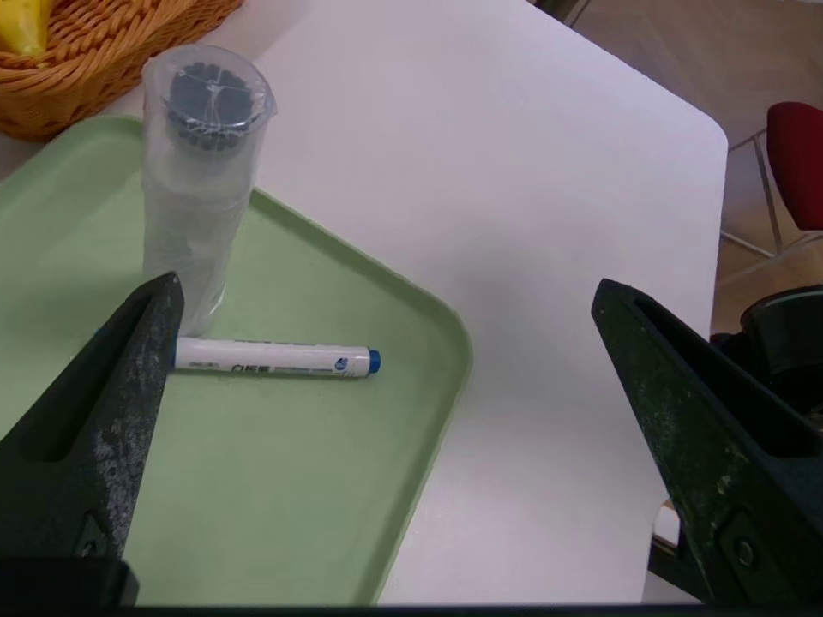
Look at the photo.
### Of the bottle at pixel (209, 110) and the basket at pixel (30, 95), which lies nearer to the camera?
The bottle sits closer.

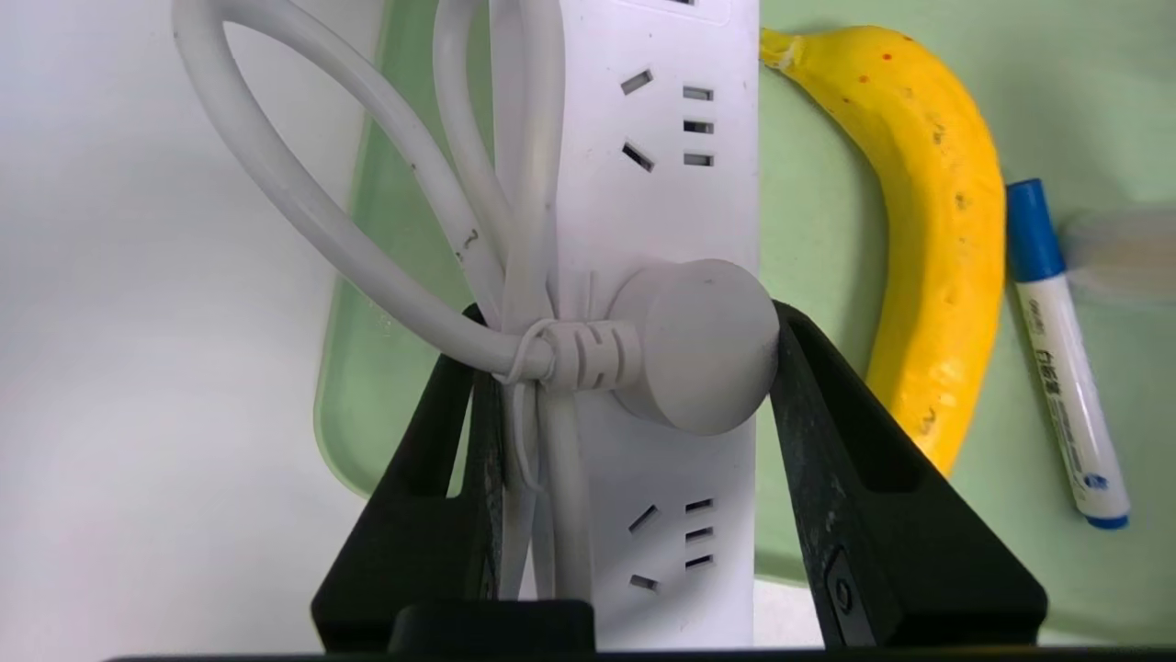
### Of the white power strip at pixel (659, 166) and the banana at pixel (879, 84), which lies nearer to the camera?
The white power strip sits closer.

